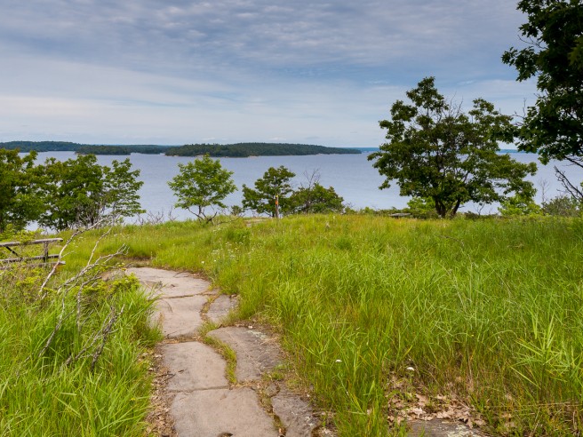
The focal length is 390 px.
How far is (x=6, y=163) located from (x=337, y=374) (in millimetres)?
29896

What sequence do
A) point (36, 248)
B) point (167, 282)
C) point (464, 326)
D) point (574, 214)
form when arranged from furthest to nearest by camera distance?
point (574, 214)
point (36, 248)
point (167, 282)
point (464, 326)

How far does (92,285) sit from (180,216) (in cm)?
1550

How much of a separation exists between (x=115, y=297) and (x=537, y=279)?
4.70m

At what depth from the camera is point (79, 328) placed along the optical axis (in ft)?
10.3

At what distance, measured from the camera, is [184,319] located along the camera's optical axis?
4.76 m

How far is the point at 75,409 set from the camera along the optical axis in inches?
91.0

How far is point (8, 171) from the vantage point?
24.7m

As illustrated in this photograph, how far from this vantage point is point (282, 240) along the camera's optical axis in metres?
8.24

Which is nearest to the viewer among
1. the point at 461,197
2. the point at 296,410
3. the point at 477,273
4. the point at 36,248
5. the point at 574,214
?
the point at 296,410

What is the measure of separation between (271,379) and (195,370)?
2.23ft

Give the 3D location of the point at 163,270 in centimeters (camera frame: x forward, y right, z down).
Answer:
(772, -253, 103)

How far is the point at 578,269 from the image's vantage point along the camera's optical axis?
4.91 m

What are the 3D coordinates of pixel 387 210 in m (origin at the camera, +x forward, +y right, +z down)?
(34.18, 8.35, -0.73)

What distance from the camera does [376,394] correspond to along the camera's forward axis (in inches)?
100

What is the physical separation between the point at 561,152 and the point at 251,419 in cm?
732

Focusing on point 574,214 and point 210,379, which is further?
point 574,214

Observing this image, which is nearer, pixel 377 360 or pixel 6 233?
pixel 377 360

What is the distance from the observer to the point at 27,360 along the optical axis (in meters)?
2.81

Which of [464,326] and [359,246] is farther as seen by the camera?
[359,246]

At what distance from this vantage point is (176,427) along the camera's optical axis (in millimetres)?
2569

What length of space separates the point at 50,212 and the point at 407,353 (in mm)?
42791

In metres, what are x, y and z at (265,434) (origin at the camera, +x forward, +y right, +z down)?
(2.50, -0.17, 1.39)
